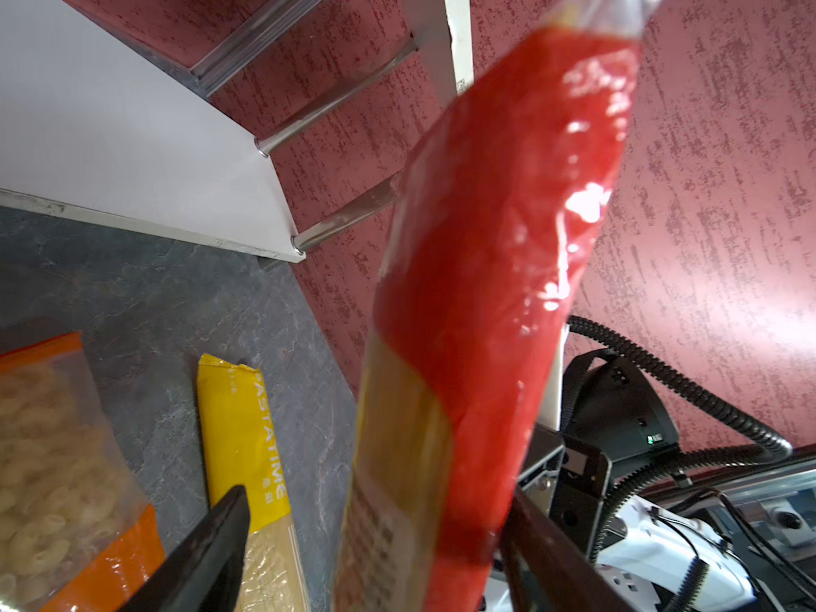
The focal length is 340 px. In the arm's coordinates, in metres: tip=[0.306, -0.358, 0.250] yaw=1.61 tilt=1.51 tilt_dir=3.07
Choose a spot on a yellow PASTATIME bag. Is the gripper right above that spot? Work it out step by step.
Yellow PASTATIME bag: at (241, 457)
Going straight down, the gripper lands: below the image
Error right in the image ≈ 0.113 m
Error up in the image ≈ 0.152 m
Image right, in the arm's axes = (cos(yaw), sin(yaw)) = (cos(1.61), sin(1.61)) = (-0.039, 0.999)
Image up, in the arm's axes = (-sin(yaw), cos(yaw)) = (-0.999, -0.039)
Move = error right × image right + error up × image up = 0.113 × (-0.039, 0.999) + 0.152 × (-0.999, -0.039) = (-0.156, 0.107) m
New position = tip + move = (0.306, -0.358) + (-0.156, 0.107) = (0.150, -0.251) m
Length of the move = √((-0.156)² + 0.107²) = 0.189 m
Lined up (within 0.02 m)? 0.189 ≥ 0.02, so no
